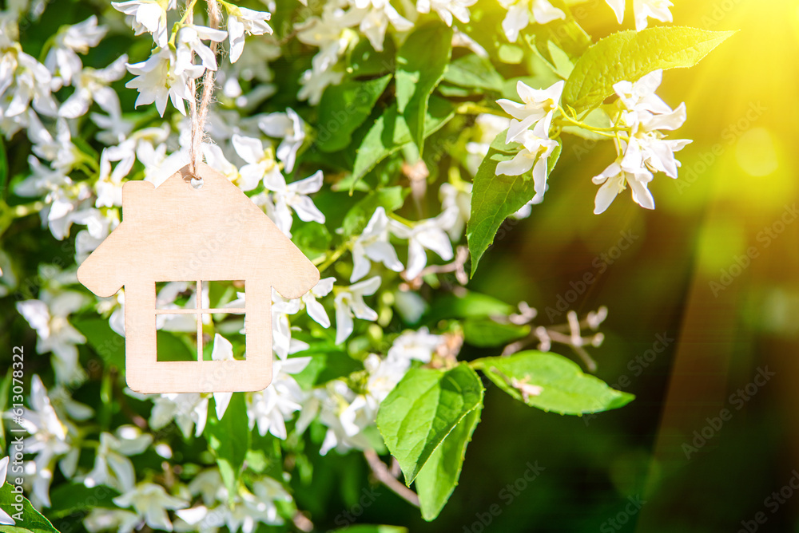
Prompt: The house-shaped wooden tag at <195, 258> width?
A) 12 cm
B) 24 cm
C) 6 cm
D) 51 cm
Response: C)

